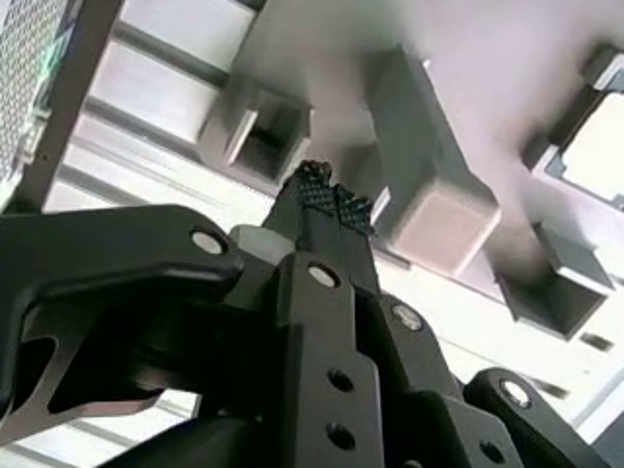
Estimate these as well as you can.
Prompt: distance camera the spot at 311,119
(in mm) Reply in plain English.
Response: The spot at 311,119 has a depth from the camera of 370 millimetres.

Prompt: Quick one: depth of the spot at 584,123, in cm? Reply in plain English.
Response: The spot at 584,123 lies at roughly 35.8 centimetres from the camera.

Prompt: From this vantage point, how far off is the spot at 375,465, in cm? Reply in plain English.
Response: Seen from the camera, the spot at 375,465 lies at a depth of 8.2 centimetres.

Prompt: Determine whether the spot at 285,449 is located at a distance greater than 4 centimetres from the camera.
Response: Yes.

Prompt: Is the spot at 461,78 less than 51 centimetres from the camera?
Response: Yes.

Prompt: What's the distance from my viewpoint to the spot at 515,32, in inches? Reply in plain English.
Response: Measured from the camera, the spot at 515,32 is 13.9 inches away.

